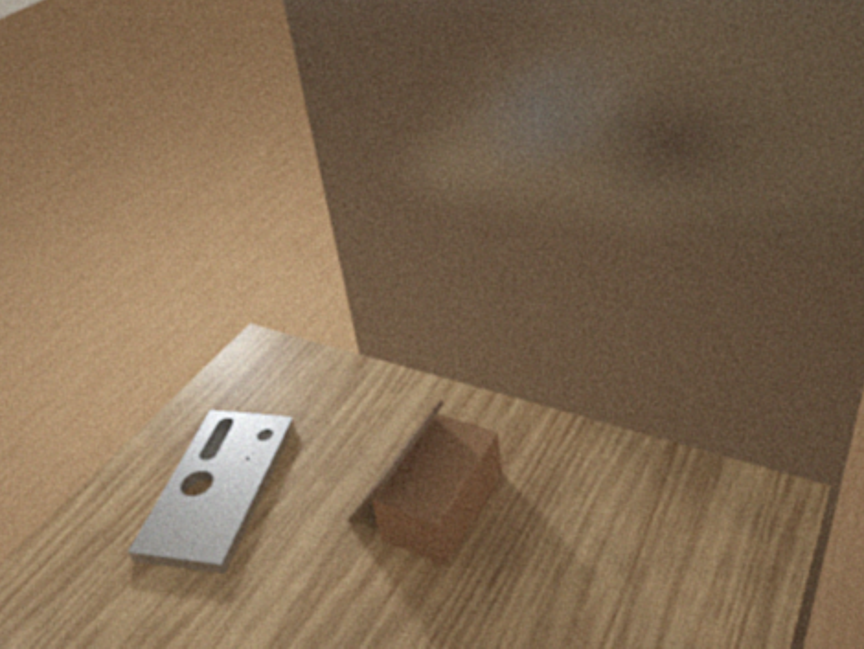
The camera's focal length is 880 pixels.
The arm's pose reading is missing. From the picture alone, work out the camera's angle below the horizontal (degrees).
~38 degrees
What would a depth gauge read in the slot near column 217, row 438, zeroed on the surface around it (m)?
~0.014 m
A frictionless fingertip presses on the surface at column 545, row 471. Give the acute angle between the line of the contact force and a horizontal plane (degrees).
~90 degrees
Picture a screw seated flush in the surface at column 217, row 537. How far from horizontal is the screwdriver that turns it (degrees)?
~90 degrees
